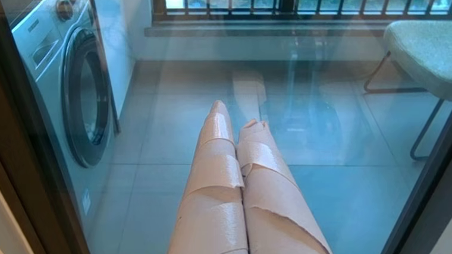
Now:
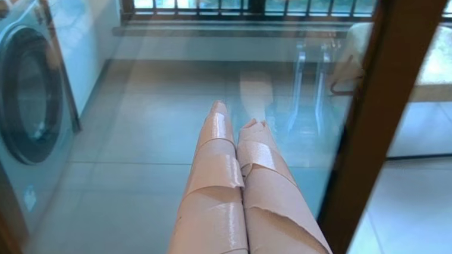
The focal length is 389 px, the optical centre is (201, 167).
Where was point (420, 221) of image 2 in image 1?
hidden
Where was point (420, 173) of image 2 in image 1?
hidden
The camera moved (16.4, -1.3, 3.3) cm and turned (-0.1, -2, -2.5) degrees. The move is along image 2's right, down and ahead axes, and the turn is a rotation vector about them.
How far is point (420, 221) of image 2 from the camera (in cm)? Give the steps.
Match in image 1: hidden, so can't triangulate
Depth by eye ≈ 161.0 cm
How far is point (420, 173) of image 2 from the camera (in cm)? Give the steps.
Match in image 1: hidden, so can't triangulate
Depth by eye ≈ 181.3 cm
